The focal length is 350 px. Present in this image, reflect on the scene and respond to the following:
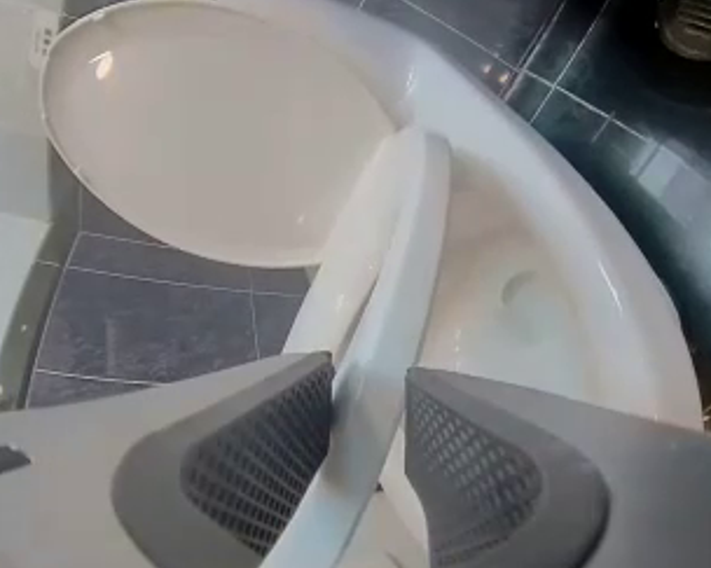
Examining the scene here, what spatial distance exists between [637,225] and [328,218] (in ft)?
1.666

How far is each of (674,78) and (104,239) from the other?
1.175m

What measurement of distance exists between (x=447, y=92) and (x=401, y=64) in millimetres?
92

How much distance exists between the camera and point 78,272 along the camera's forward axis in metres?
0.632

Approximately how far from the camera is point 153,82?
0.331 metres

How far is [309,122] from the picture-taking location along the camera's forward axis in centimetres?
38.2

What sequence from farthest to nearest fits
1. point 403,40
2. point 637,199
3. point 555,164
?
point 637,199 → point 403,40 → point 555,164

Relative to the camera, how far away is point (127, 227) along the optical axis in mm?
719

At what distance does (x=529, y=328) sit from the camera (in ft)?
1.564

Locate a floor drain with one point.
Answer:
(709, 17)

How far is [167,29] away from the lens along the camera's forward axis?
0.284 meters

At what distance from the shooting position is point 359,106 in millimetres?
366

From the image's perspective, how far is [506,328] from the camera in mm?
500

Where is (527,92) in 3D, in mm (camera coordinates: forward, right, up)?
(652, 389, 410)

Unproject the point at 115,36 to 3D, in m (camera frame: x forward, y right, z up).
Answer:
(0.282, -0.274, 0.254)

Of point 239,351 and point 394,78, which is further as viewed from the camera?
point 239,351

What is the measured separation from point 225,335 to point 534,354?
57.6cm

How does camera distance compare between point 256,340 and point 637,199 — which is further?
point 256,340
